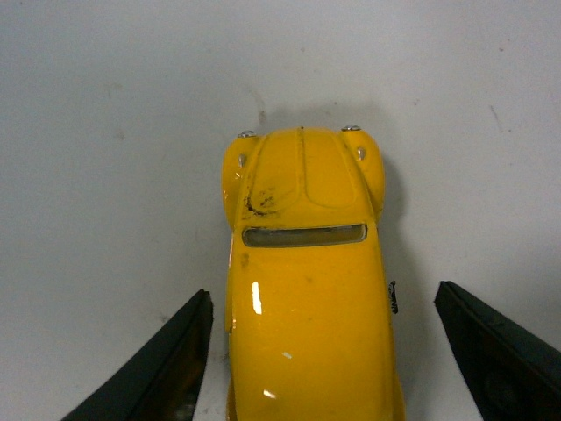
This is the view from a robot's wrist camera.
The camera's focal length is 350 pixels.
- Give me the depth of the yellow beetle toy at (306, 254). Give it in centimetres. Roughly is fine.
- 8 centimetres or so.
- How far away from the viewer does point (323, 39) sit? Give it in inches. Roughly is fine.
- It's roughly 5 inches from the lens.
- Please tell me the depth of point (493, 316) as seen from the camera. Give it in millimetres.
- Around 79 millimetres.
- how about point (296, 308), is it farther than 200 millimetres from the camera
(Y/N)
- N.
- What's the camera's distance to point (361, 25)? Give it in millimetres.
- Estimated at 136 millimetres.
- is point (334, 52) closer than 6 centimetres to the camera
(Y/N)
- N.
